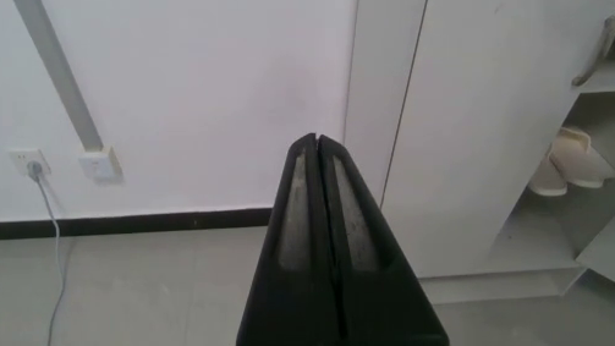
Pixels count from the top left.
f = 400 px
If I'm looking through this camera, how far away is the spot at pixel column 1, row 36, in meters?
The spot at pixel column 1, row 36 has a depth from the camera of 0.618 meters.
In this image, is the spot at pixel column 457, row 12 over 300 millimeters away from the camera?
Yes
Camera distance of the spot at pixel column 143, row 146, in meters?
The camera is separated from the spot at pixel column 143, row 146 by 0.800 meters.
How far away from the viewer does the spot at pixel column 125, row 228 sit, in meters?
The z-distance from the camera to the spot at pixel column 125, row 228 is 0.945 meters.
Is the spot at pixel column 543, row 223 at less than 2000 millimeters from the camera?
Yes
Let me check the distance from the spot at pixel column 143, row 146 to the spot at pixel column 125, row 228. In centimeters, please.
The Euclidean distance from the spot at pixel column 143, row 146 to the spot at pixel column 125, row 228 measures 26.0 centimeters.
